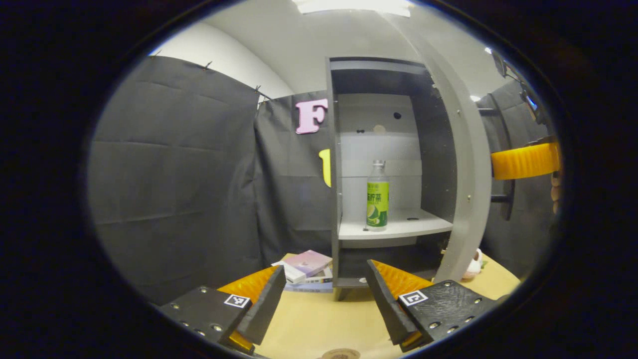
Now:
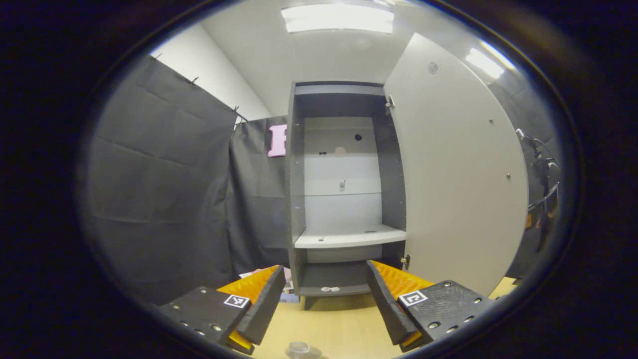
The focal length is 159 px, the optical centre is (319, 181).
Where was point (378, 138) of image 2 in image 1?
[419, 117]
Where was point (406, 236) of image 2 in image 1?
[451, 228]
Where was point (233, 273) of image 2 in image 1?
[262, 260]
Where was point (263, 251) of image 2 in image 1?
[293, 234]
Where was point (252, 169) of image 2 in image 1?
[281, 149]
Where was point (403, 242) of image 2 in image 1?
[448, 234]
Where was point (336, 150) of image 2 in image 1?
[375, 128]
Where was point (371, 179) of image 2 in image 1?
[412, 161]
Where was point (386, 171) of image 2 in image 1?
[429, 154]
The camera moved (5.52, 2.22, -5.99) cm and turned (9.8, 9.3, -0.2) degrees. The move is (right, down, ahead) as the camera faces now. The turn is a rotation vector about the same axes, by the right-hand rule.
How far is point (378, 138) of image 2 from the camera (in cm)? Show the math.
Same point in image 1: (419, 117)
Lens distortion: too large to triangulate
Estimated depth: about 73.1 cm
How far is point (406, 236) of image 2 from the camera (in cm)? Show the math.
Same point in image 1: (451, 228)
Lens distortion: too large to triangulate
Estimated depth: about 43.0 cm
